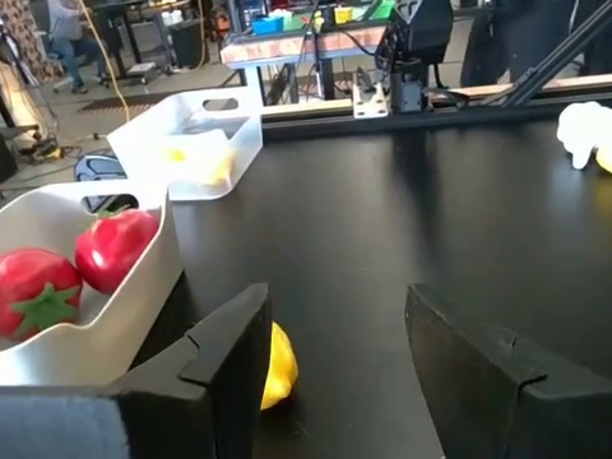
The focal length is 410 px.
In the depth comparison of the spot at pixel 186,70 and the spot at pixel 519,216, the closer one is the spot at pixel 519,216.
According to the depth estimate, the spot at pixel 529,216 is 37.4 centimetres from the camera.
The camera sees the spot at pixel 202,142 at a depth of 45.3 centimetres.
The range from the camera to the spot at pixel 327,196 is 45.4 centimetres.
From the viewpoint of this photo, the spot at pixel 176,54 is 476.3 centimetres away.
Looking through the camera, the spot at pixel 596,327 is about 26.1 centimetres away.
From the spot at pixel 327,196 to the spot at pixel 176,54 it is 498.3 centimetres.
